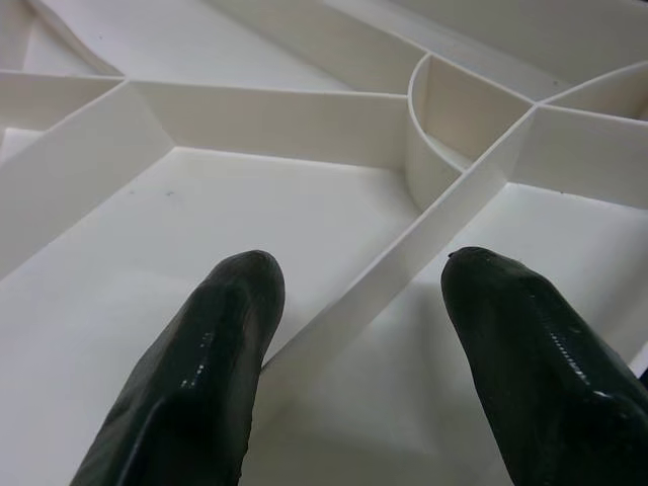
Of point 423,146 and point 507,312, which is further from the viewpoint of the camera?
point 423,146

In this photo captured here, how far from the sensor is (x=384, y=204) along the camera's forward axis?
0.144 metres

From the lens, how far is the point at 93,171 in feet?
0.531

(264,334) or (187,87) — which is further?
(187,87)

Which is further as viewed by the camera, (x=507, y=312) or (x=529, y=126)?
(x=529, y=126)

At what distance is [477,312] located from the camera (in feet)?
0.264

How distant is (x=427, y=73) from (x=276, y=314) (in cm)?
10.5

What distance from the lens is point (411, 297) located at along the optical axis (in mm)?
119

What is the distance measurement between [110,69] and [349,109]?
147 mm

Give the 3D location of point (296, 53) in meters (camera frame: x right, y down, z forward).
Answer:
(-0.016, -0.095, 0.205)

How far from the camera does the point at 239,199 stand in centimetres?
15.8

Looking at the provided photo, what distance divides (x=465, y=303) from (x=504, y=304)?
1.6 centimetres

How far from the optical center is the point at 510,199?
131 millimetres

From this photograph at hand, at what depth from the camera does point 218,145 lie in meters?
0.173

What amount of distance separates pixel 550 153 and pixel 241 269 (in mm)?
102

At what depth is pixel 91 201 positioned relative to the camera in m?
0.164

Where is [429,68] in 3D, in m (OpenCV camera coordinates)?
(0.037, -0.062, 0.146)
